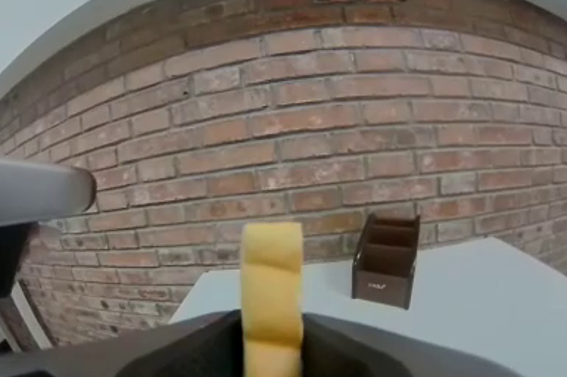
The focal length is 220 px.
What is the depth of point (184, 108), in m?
0.46
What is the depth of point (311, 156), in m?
0.47
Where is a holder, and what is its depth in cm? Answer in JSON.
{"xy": [386, 259], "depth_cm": 35.1}
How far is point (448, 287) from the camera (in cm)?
34.9
